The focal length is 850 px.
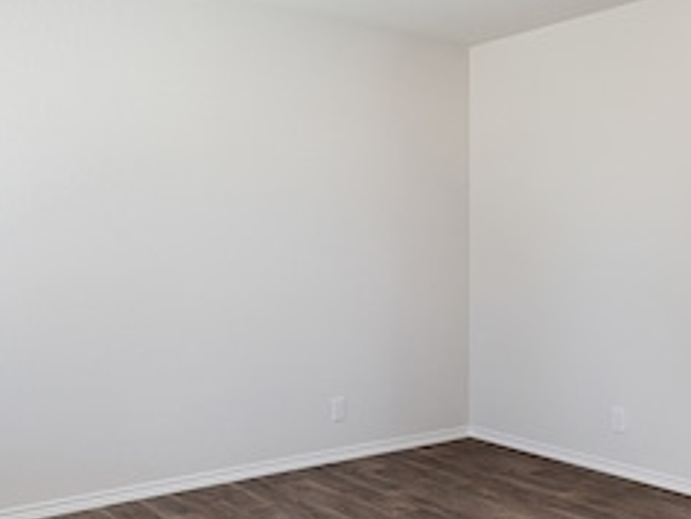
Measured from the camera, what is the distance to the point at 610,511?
3.88 meters

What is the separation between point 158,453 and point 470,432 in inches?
84.3

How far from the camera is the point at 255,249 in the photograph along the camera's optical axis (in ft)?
14.8

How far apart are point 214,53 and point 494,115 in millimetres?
1841

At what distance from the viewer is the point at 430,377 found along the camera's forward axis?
207 inches

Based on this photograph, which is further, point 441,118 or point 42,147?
point 441,118

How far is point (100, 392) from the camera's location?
3990 mm

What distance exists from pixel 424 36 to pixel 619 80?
1.24 meters

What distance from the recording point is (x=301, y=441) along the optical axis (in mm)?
4695

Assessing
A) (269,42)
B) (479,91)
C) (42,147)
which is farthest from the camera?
(479,91)

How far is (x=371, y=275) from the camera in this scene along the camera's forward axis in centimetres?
499

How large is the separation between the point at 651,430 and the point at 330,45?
2699 millimetres

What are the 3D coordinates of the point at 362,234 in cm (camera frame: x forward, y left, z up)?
(495, -10, 14)

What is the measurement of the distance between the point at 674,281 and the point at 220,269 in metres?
2.30

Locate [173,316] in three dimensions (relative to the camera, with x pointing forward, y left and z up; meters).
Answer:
(4.22, 0.86, -0.29)

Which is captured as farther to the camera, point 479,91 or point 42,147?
point 479,91

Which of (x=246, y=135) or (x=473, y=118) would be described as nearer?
(x=246, y=135)

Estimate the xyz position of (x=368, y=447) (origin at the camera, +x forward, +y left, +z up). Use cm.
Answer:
(496, -14, -111)

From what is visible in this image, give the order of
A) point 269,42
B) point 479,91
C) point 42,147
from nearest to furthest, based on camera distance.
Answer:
point 42,147 → point 269,42 → point 479,91

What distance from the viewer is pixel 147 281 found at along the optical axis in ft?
13.6

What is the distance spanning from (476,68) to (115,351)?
2883mm

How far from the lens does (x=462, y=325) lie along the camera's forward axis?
5414mm

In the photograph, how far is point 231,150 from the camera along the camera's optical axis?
4.42 metres
